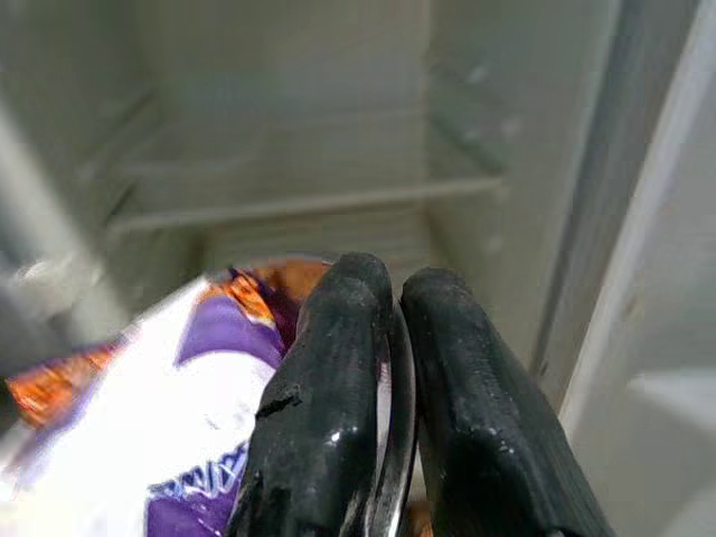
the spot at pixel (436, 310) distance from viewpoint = 8cm
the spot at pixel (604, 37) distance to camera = 29cm
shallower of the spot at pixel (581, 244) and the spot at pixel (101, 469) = The spot at pixel (101, 469)
